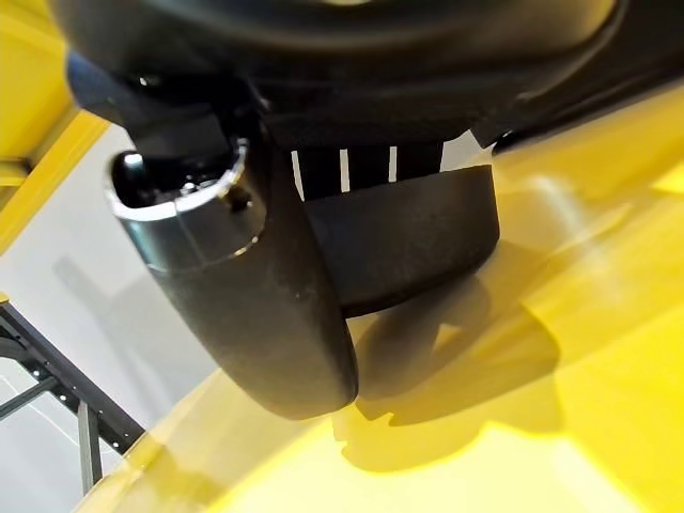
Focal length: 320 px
Q: What's the camera's distance to the point at <466, 295>?
A: Around 11.5 cm.
Q: Nearer to camera: the point at <556, 127>, or the point at <329, 233>?
A: The point at <329, 233>.
Q: So how far away from us is the point at <642, 263> in this picture?
A: Around 8.5 cm.
Q: Which is at a greater distance from the camera, the point at <360, 428> or the point at <566, 373>?
A: The point at <360, 428>.
Q: What is the distance between the camera and the point at <621, 296>?
A: Around 8.1 cm.
